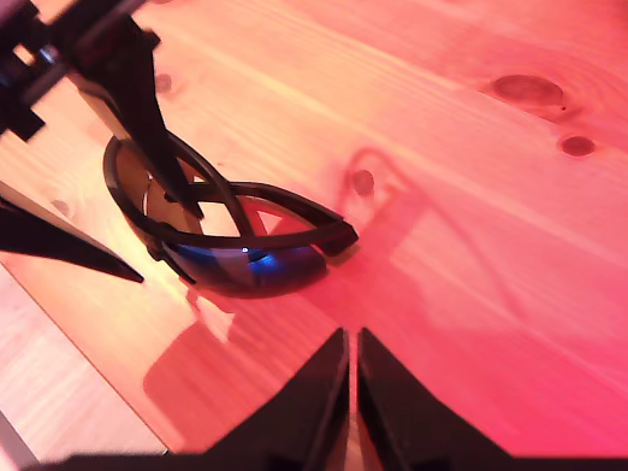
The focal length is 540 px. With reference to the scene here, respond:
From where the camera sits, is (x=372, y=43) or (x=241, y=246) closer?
(x=241, y=246)

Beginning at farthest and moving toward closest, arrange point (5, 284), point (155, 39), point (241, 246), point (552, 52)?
point (5, 284), point (552, 52), point (241, 246), point (155, 39)

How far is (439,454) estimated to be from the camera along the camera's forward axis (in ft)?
0.251

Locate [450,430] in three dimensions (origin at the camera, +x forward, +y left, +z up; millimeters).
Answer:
(84, -21, -30)

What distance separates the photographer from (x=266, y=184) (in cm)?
28.3

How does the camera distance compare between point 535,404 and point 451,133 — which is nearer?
point 535,404

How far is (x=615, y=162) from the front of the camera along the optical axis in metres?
0.239

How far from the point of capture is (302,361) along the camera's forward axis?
0.790 ft

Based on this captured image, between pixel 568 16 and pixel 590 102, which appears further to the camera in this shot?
pixel 568 16

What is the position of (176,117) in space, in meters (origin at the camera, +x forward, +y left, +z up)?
(0.335, 0.083, 0.071)

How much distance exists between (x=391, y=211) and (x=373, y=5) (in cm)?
14.5

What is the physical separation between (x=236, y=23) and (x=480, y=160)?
19.4cm

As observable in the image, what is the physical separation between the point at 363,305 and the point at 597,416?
101 mm

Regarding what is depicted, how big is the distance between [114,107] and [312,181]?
0.108 metres

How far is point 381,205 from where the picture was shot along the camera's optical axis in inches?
10.43

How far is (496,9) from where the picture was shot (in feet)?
0.985

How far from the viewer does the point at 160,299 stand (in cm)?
27.7

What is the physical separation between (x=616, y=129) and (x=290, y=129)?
0.164 metres

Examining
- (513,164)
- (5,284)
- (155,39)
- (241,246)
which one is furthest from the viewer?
(5,284)

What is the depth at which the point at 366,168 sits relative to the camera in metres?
0.277

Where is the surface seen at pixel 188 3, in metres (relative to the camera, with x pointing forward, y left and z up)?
(0.383, 0.087, 0.161)

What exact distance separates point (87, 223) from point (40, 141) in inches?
3.29

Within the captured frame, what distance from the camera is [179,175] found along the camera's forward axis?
23.9 cm
